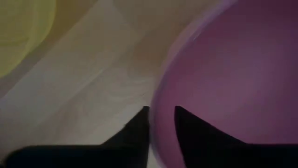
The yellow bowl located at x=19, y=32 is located 130 mm from the end effector's fingertips.
